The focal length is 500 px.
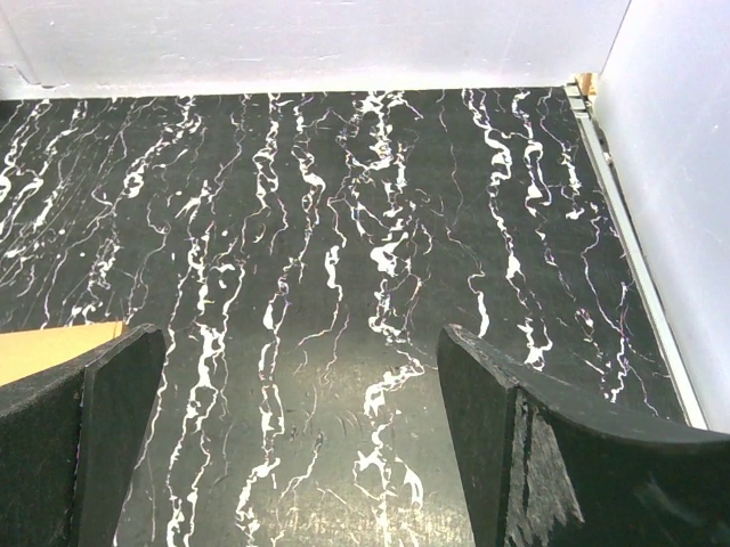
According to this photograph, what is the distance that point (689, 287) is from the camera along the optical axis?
0.467 meters

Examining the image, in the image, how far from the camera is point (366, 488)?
0.373m

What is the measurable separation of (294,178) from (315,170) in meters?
0.027

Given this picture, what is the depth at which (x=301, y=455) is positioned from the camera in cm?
38.7

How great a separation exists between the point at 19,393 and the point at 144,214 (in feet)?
1.645

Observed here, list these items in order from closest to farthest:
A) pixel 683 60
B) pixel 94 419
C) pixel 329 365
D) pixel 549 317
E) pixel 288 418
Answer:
pixel 94 419, pixel 288 418, pixel 329 365, pixel 549 317, pixel 683 60

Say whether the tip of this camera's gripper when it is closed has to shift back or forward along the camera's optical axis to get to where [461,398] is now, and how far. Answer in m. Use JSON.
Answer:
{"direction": "back", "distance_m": 0.020}

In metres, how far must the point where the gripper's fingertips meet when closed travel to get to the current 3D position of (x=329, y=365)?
0.292

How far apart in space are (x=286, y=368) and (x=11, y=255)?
34.2 centimetres

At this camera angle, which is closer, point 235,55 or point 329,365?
point 329,365

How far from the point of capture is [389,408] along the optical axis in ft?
1.347

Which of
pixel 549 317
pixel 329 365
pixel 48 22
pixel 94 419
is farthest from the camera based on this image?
pixel 48 22

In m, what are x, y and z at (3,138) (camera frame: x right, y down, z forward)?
(-0.489, -0.184, 0.627)

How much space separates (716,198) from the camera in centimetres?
44.4

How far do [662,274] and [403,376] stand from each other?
27.0cm

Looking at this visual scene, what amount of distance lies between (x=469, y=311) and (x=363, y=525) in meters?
0.209

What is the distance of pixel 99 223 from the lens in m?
0.533

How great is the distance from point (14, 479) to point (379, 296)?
1.345 ft

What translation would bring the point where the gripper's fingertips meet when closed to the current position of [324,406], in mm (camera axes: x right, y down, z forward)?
(-14, 92, 263)

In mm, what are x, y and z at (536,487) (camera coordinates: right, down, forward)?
(29, 36, 86)

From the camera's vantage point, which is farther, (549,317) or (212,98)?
(212,98)

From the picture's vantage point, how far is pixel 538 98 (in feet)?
2.154

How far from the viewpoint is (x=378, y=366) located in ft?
1.421

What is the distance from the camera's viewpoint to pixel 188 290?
0.480m

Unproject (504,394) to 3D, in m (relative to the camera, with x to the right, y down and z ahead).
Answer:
(0.027, 0.024, 0.099)

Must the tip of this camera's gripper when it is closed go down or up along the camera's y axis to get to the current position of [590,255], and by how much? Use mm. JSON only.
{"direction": "up", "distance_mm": 36}
